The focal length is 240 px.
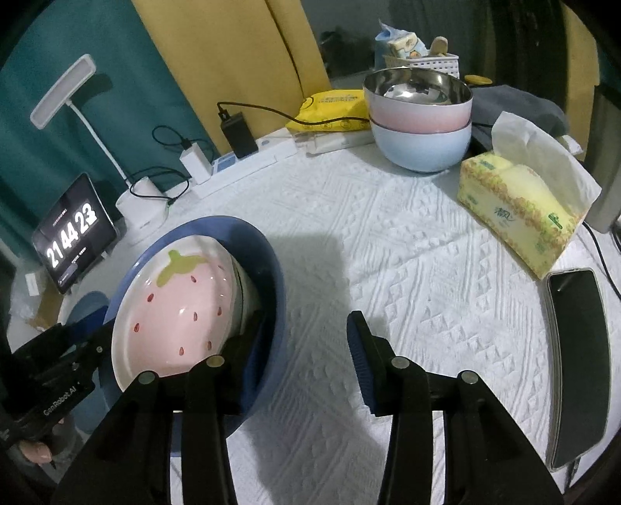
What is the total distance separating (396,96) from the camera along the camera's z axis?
0.706ft

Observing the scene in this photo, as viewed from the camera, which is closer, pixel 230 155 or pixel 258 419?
pixel 258 419

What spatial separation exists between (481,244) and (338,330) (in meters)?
0.146

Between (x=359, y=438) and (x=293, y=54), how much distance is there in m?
0.458

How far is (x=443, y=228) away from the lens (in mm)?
194

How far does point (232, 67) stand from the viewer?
0.269 metres

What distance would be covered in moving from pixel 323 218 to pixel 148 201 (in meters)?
0.335

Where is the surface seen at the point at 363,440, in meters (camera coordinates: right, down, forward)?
(0.037, 0.122, 0.118)

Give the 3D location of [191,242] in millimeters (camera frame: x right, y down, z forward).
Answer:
(-81, -8, 155)

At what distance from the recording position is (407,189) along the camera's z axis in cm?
23.7

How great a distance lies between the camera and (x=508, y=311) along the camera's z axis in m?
0.130

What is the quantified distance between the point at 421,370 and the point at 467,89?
0.845 feet

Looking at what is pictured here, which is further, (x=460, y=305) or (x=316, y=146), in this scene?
(x=316, y=146)

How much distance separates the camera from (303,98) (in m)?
0.345

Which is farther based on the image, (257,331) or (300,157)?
(300,157)

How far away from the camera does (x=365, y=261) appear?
0.664 ft

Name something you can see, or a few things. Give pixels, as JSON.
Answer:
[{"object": "tissue box", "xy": [516, 217]}, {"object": "pink strawberry-patterned plate", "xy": [183, 311]}, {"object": "dark blue deep plate", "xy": [268, 248]}, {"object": "phone", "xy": [578, 361]}]

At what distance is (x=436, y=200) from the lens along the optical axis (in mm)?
215
